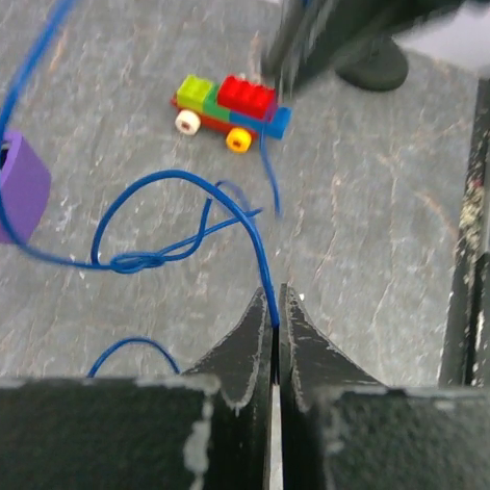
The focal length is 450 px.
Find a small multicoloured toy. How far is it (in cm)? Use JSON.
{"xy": [234, 107], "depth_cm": 49.6}
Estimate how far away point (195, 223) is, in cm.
47.5
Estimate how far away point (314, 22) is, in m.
0.127
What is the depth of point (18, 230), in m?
0.421
